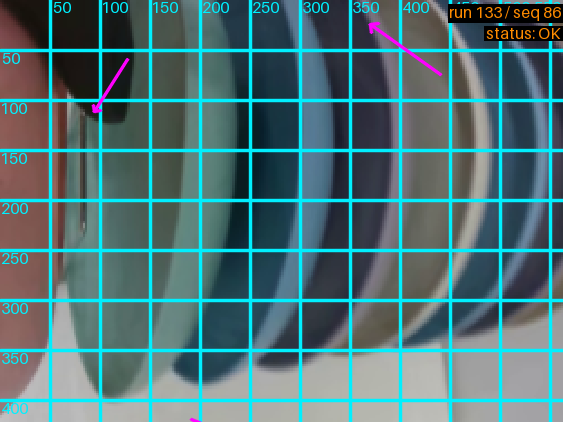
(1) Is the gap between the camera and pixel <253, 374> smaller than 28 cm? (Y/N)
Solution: N
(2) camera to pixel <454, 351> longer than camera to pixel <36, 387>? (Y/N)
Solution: Y
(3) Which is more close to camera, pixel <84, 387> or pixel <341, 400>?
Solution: Comparing pixel <84, 387> and pixel <341, 400>, the smaller distance from the camera belongs to pixel <84, 387>.
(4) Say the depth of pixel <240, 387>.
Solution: Measured from the camera, pixel <240, 387> is 35.8 cm away.
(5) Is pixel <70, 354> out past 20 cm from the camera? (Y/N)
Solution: Y
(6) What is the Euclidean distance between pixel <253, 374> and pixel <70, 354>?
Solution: The 3D distance between pixel <253, 374> and pixel <70, 354> comes to 11.8 cm.
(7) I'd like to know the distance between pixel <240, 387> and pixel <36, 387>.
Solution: The estimated distance from pixel <36, 387> to pixel <240, 387> is 12.4 cm.
